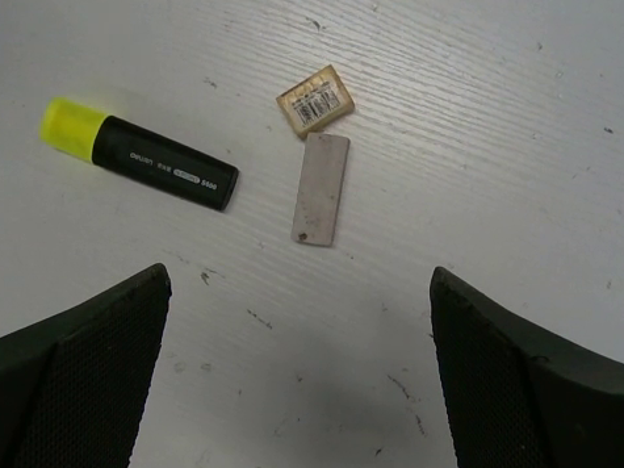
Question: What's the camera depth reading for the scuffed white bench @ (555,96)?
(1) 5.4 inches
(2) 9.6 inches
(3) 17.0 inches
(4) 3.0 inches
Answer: (2)

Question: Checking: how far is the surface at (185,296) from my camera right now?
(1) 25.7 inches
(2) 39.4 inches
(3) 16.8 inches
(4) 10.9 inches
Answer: (4)

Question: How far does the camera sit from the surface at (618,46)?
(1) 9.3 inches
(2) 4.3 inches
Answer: (1)

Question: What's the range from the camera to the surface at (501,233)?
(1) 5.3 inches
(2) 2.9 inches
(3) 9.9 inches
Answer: (3)

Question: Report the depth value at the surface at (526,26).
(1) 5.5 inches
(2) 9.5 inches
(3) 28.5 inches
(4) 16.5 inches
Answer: (2)

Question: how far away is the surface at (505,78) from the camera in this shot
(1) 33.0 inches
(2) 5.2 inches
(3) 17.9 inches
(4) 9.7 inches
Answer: (4)

